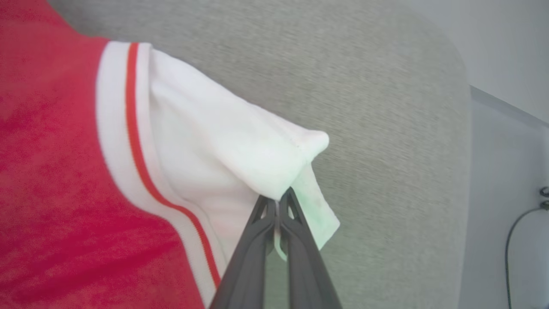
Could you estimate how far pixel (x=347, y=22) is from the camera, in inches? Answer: ~7.4 in
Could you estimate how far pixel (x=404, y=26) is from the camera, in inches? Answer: ~7.8 in
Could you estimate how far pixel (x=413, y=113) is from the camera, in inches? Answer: ~7.0 in
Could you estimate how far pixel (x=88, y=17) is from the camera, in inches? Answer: ~5.6 in
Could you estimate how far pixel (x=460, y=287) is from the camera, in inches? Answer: ~6.2 in
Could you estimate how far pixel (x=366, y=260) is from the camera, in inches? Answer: ~5.8 in
